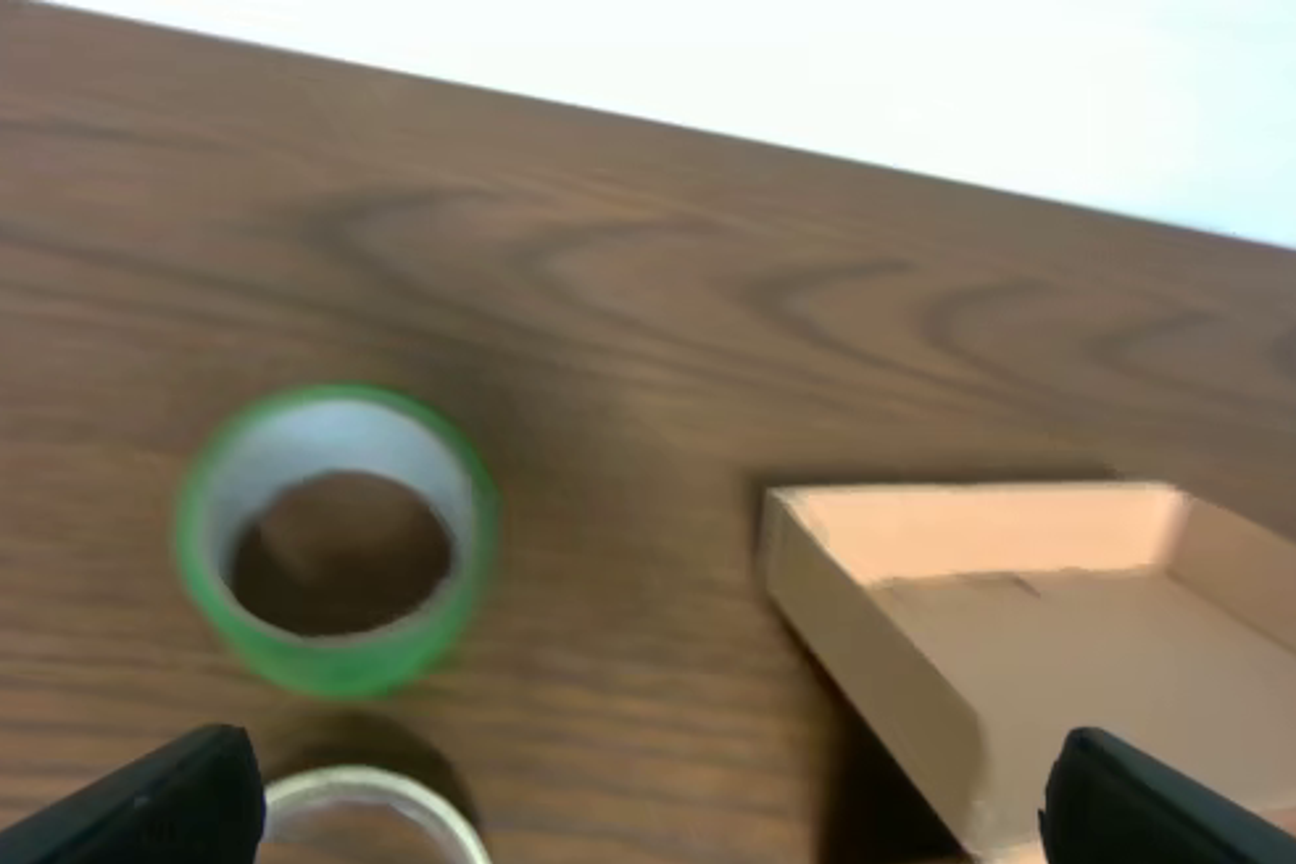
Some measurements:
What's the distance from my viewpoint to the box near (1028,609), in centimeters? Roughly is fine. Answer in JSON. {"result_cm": 33}
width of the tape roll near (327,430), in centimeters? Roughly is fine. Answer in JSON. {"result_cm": 9}
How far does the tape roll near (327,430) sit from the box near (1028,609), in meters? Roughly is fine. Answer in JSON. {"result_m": 0.27}
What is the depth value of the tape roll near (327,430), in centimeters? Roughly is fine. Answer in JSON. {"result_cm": 29}
